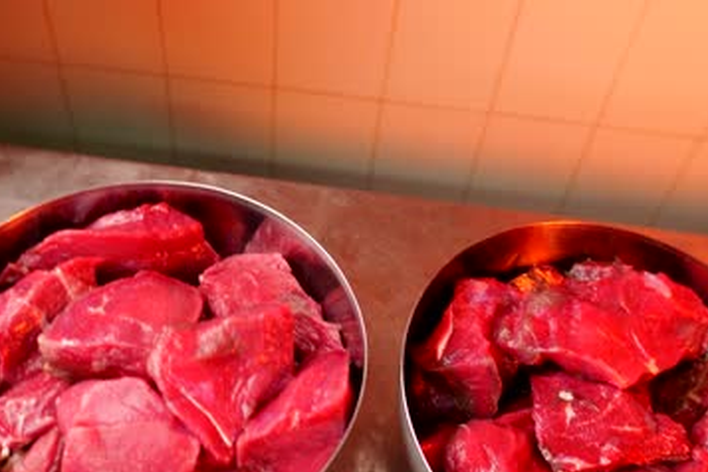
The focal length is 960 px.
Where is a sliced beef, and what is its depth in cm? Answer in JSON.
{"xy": [125, 244], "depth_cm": 62.1}
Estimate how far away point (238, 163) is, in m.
0.818
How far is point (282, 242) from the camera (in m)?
0.644
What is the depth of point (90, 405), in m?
0.543
